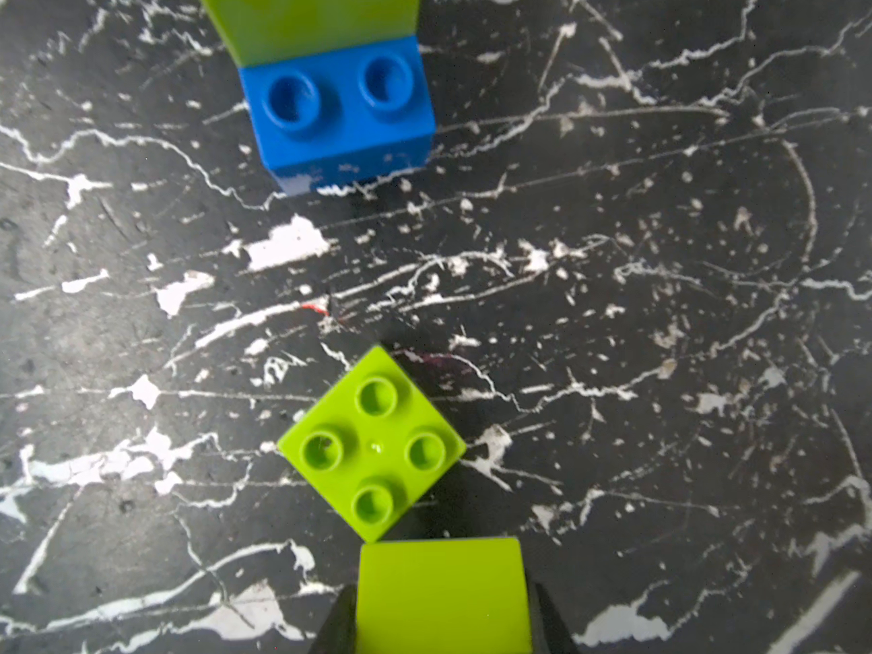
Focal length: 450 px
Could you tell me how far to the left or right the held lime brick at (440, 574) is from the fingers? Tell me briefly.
It comes to 0.002 m to the left.
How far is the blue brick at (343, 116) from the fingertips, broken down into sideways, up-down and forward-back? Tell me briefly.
Should be 0.020 m to the left, 0.086 m up and 0.026 m forward.
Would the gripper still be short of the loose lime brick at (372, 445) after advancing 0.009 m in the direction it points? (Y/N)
Y.
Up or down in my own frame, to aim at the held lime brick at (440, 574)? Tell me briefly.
That's a move up.
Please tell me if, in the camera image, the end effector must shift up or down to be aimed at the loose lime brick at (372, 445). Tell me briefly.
Go up.
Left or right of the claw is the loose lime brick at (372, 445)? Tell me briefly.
Left, judging by the image.
